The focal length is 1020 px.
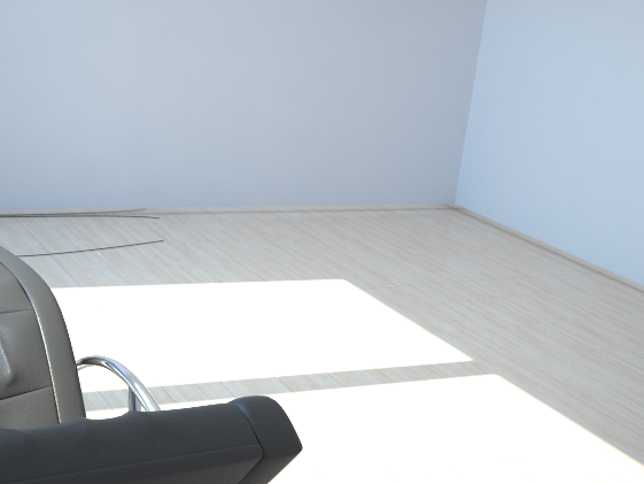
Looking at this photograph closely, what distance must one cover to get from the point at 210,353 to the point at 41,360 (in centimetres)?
173

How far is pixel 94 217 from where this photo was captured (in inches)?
255

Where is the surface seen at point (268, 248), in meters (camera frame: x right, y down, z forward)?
(-0.33, 0.04, 6.28)

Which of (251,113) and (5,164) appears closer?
(5,164)

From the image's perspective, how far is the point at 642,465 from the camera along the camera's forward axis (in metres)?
3.98

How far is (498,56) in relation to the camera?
7493 mm

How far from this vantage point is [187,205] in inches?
269

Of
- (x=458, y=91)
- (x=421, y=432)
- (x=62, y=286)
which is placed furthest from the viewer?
(x=458, y=91)

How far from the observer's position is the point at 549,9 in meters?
7.02

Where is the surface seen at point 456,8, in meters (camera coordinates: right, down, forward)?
(0.99, -1.72, 7.46)

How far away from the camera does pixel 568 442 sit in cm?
411

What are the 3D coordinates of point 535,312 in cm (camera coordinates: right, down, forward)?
(121, 40, 571)

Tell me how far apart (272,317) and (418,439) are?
1.35m

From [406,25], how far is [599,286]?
7.72 feet

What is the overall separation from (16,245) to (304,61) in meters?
2.35

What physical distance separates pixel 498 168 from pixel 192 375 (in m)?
3.88

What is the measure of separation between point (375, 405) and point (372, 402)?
23 millimetres

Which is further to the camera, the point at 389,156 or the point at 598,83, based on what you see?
the point at 389,156

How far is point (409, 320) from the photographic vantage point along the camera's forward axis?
5.32m

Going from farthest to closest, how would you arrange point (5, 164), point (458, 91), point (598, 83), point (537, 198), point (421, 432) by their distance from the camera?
point (458, 91)
point (537, 198)
point (598, 83)
point (5, 164)
point (421, 432)

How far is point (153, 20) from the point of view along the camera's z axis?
6.35m

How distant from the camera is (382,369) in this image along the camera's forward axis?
182 inches

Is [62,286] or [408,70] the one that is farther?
[408,70]
